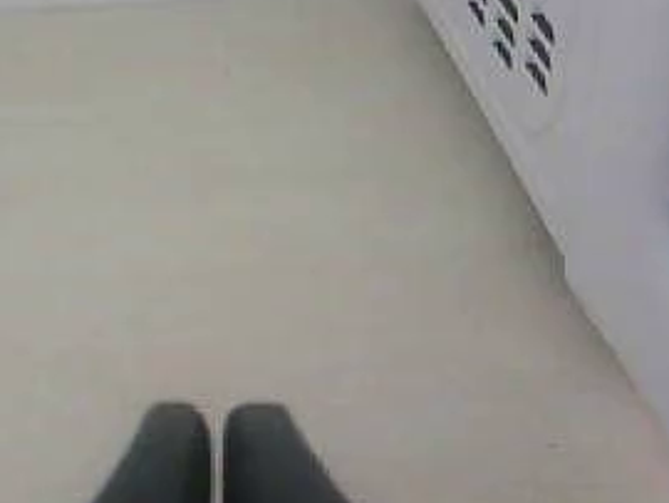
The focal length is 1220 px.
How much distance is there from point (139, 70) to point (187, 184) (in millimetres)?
109

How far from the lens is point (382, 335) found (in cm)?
42.2

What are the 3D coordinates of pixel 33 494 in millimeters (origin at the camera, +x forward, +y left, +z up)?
(359, 89, -72)

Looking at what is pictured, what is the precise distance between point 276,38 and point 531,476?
310 millimetres

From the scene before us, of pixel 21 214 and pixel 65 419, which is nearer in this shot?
pixel 65 419

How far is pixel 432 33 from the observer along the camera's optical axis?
61.7 cm

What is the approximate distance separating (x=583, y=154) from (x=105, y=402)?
0.578ft

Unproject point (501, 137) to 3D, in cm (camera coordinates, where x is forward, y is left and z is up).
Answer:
(48.8, -6.6, 4.5)

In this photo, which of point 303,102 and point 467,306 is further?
point 303,102

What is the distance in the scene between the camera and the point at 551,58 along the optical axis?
0.43m

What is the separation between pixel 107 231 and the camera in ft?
1.54

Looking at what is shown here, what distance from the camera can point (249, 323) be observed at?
1.401 ft

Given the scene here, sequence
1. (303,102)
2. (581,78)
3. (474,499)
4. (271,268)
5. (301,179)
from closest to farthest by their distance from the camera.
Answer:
(474,499) → (581,78) → (271,268) → (301,179) → (303,102)

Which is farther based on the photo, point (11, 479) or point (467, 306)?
point (467, 306)

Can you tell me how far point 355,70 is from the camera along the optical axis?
58.5 centimetres

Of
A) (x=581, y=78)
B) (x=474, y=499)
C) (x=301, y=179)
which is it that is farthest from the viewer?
(x=301, y=179)

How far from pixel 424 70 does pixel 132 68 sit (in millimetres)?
141

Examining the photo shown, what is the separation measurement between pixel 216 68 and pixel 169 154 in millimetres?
83

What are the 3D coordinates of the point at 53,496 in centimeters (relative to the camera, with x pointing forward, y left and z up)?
(35.8, 8.3, -7.3)

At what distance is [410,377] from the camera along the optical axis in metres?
0.41

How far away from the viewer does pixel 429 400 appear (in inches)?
15.61

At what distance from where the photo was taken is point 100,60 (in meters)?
0.59
